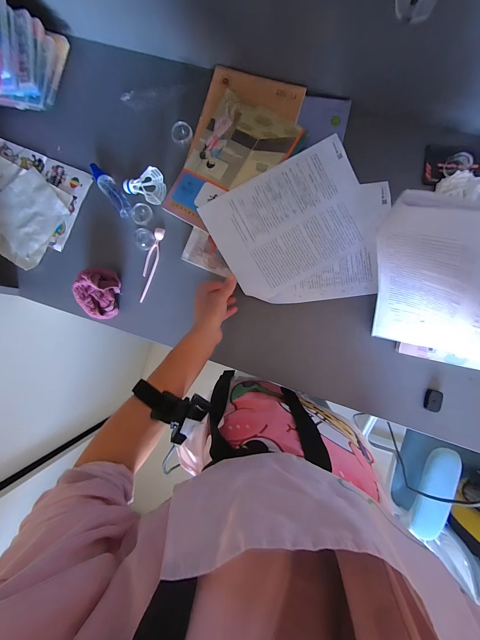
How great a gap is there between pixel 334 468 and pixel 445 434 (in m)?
0.305

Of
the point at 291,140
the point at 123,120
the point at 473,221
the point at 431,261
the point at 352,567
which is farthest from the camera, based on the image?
the point at 123,120

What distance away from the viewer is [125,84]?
0.539 m

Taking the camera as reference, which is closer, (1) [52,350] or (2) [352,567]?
(2) [352,567]

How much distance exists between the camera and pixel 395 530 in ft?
0.756

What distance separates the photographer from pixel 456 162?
46.2 centimetres

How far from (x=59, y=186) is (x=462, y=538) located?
128.3 centimetres

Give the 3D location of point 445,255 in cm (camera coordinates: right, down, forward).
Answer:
(22.0, -6.9, 26.9)

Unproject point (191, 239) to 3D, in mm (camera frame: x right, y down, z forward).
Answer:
(-97, -158, 497)

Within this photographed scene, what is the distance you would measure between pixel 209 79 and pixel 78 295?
506 mm

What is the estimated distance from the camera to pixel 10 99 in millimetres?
517

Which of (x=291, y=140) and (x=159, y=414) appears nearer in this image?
(x=159, y=414)

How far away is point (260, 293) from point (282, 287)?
4.2 cm

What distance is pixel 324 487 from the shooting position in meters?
0.228

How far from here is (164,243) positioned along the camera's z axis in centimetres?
51.6

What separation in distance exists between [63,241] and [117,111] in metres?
0.303

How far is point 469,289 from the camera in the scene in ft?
0.940

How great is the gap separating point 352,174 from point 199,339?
17.05 inches

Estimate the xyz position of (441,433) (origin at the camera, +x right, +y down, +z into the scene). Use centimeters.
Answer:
(38.5, 21.6, 48.1)

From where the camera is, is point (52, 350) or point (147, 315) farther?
point (52, 350)

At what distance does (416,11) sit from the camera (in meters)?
0.300

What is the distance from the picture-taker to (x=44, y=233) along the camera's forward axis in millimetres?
548

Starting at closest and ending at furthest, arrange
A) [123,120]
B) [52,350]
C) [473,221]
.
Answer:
[473,221]
[123,120]
[52,350]
